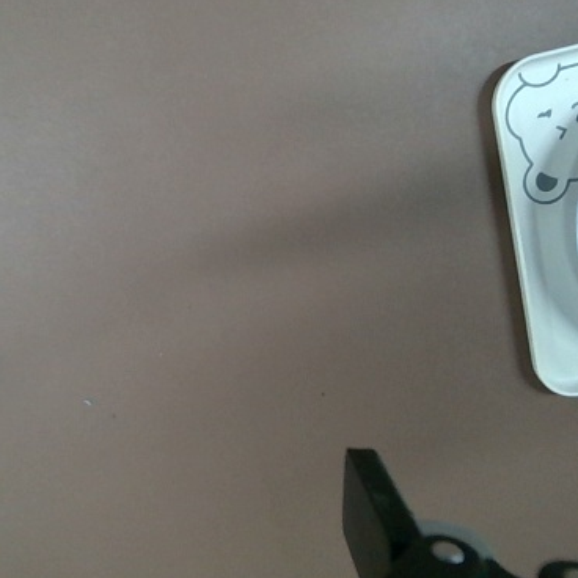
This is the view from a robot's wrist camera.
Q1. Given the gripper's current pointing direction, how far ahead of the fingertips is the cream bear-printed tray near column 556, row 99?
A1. 30.0 centimetres

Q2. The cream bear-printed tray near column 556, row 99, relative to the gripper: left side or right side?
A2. right

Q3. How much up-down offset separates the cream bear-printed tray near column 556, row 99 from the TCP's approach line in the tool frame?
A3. up by 14.8 centimetres

